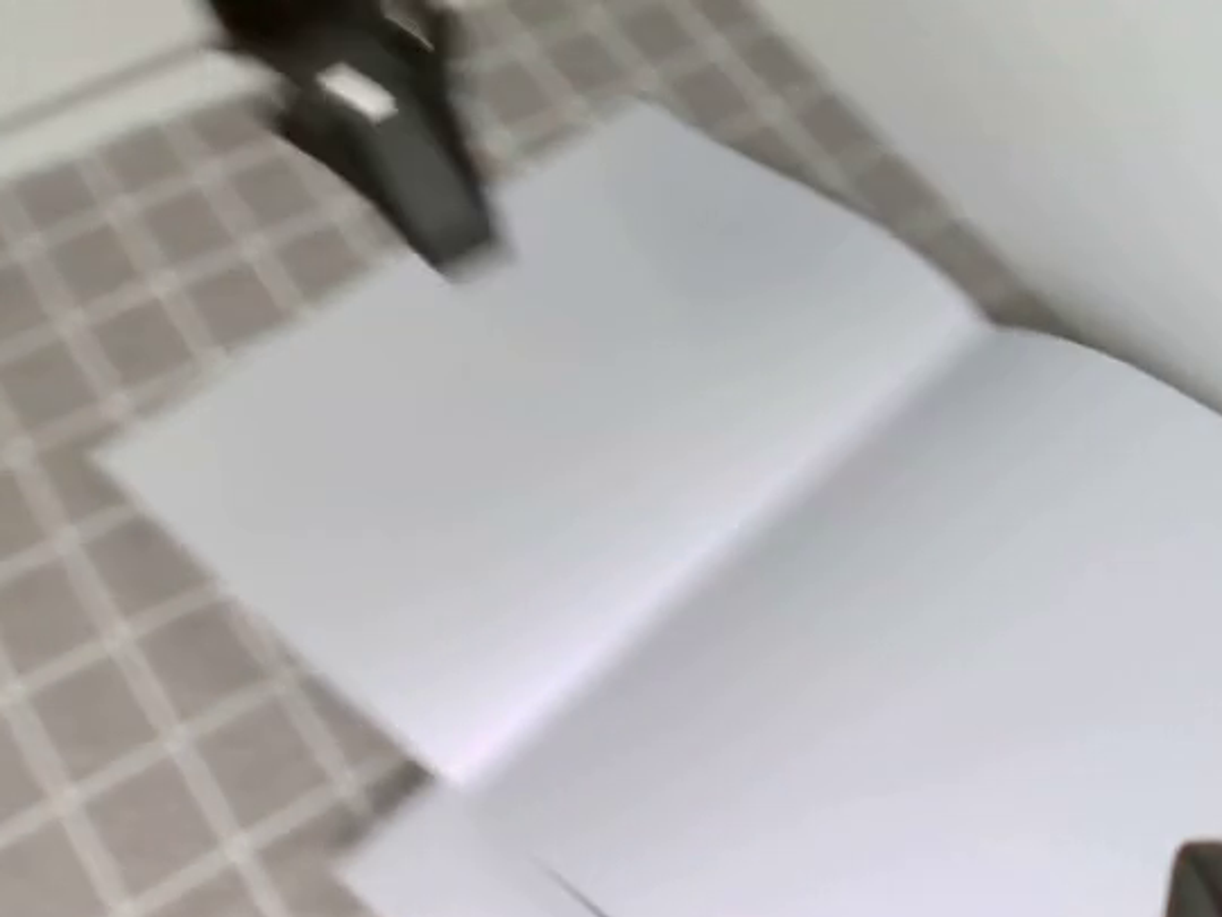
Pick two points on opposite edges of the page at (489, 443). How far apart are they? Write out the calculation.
Real size ≈ 28.3 cm
Edges: (278, 628), (790, 181)
Size in the image = sqrt((790 - 278)^2 + (628 - 181)^2) = 680 px
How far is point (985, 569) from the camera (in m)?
0.47
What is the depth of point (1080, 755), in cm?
43.3
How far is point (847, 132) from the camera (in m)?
0.62
